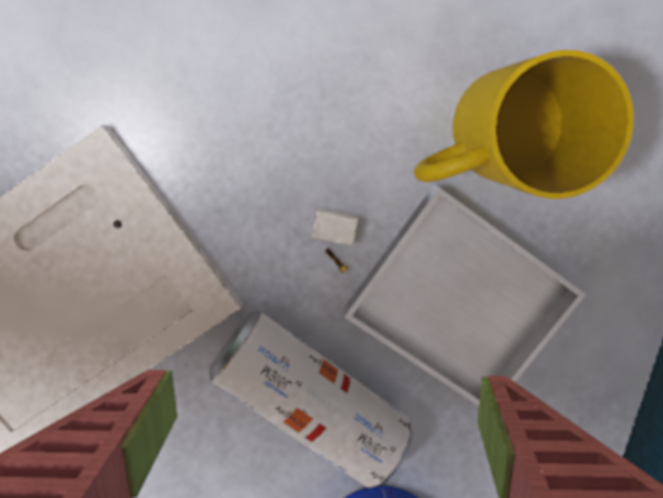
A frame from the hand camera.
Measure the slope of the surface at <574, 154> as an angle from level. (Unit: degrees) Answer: Around 90 deg.
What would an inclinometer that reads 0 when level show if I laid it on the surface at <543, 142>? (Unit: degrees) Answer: Around 0 deg.
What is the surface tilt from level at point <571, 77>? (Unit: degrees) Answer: Around 90 deg.
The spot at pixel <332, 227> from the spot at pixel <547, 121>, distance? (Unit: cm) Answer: Around 15.5 centimeters.
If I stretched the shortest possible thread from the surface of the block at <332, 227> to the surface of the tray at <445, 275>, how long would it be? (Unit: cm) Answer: Around 2.2 centimeters.
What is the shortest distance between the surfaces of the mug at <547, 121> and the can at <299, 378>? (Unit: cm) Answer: Around 12.9 centimeters.
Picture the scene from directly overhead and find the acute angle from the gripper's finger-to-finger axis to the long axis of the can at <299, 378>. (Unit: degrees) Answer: Around 38 deg.
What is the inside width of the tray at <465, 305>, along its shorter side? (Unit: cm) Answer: Around 9.7 centimeters.
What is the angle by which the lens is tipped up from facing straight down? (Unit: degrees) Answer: Around 13 deg.
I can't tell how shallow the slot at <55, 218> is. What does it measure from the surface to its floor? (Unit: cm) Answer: Around 0.6 centimeters.
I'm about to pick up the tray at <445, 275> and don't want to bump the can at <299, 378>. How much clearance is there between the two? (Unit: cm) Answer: Around 3.0 centimeters.
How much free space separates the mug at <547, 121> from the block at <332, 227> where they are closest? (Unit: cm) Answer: Around 5.0 centimeters.
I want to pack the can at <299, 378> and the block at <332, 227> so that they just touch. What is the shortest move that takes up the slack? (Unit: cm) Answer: Around 5.9 centimeters.
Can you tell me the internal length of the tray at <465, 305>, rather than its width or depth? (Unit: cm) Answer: Around 11.6 centimeters.
